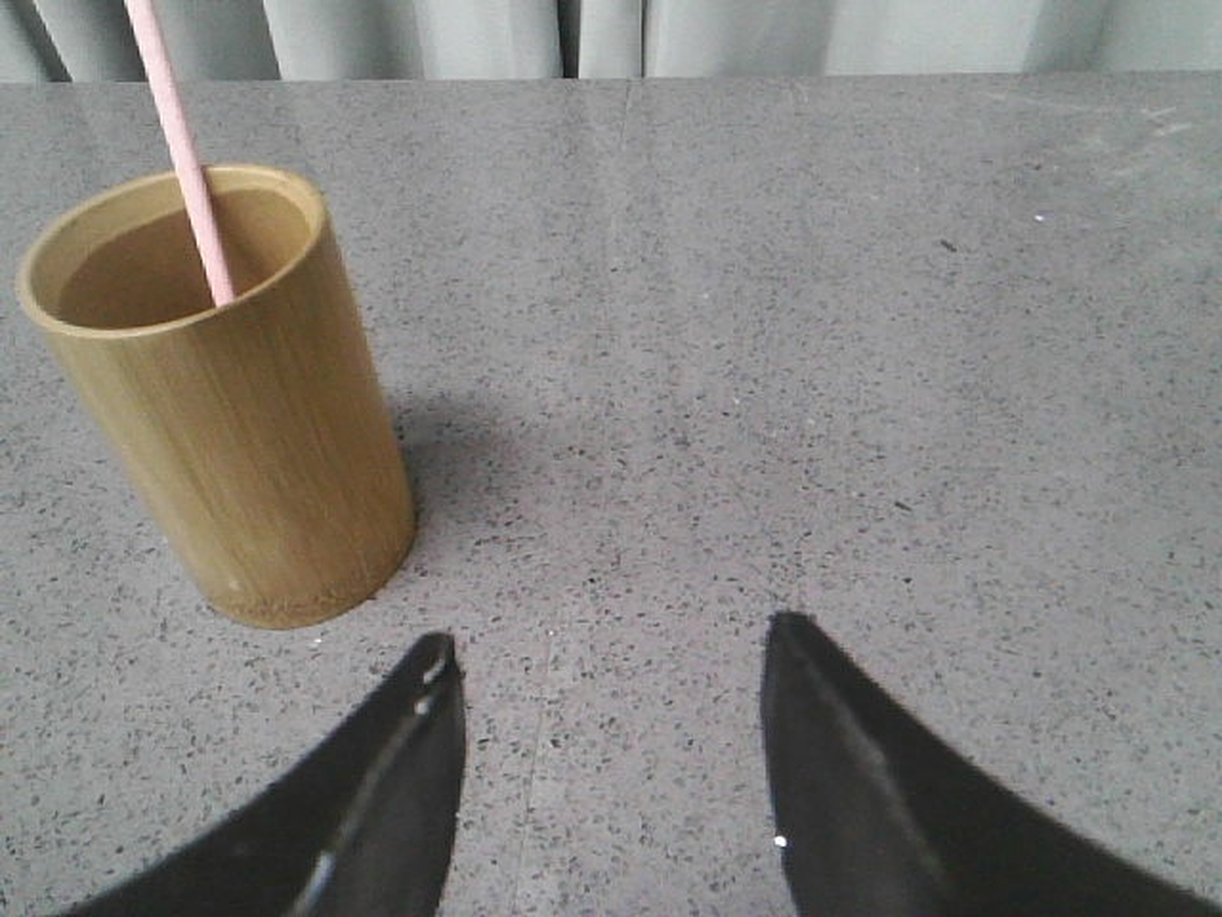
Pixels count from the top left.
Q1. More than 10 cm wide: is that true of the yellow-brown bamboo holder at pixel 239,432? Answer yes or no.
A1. No

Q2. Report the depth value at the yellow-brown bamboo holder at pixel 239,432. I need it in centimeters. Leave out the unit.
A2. 25.2

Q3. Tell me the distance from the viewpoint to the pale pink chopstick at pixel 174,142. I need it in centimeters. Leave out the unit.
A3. 26.7

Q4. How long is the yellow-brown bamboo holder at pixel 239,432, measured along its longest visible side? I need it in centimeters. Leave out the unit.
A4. 14.7

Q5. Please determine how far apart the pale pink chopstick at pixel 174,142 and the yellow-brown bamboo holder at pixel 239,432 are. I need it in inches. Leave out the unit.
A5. 3.4

